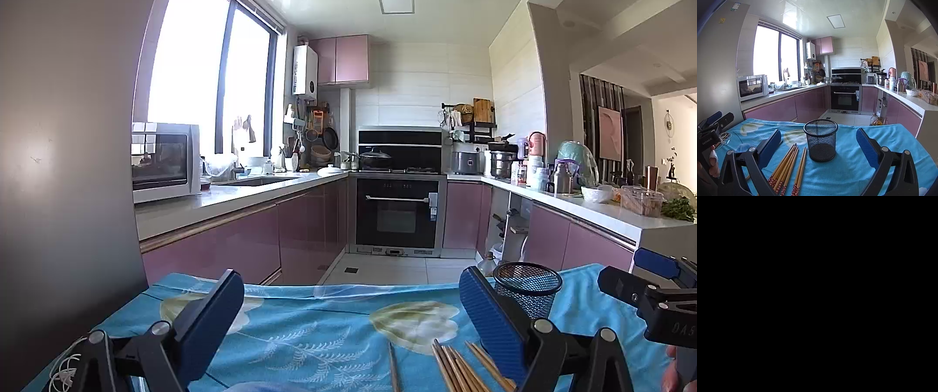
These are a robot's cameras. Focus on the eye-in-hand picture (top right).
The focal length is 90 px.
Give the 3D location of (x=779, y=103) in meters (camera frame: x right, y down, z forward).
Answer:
(-0.438, -0.013, 0.980)

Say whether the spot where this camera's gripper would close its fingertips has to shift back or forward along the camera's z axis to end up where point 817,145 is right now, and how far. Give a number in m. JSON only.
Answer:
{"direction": "forward", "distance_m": 0.081}

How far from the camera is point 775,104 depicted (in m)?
0.927

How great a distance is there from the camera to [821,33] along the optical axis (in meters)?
2.097

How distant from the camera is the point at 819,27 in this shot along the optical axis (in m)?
1.755

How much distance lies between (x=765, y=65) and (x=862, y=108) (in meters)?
2.435

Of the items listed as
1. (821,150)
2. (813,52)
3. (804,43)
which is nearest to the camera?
(821,150)

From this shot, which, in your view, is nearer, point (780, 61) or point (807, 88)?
point (807, 88)

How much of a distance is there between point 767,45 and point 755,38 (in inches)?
12.53

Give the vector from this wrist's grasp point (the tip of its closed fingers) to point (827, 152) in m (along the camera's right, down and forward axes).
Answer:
(0.024, 0.092, 0.091)

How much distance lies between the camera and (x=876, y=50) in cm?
205.3

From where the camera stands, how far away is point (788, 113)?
1149 millimetres

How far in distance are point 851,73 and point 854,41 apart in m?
1.117

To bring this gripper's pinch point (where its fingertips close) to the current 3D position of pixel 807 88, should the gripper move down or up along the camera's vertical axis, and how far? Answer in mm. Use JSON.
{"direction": "up", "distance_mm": 301}

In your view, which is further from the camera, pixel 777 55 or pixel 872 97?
pixel 872 97

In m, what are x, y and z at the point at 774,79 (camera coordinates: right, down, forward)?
(-0.878, -0.500, 1.686)

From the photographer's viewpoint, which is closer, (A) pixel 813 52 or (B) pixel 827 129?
(B) pixel 827 129

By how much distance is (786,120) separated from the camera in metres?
1.104

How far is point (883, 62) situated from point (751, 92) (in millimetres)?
2824

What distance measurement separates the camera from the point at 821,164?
0.214 m

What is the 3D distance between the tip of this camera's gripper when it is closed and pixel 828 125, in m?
0.135

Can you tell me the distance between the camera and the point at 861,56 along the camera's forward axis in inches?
91.13

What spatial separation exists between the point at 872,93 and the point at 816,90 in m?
1.391

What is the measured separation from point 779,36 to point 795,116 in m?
1.817

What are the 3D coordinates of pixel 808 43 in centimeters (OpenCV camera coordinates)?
(-27.4, -178.4, 226.7)

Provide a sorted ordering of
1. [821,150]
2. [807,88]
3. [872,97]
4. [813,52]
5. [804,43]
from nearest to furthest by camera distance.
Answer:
[821,150]
[807,88]
[872,97]
[804,43]
[813,52]

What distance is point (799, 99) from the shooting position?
4.454 feet
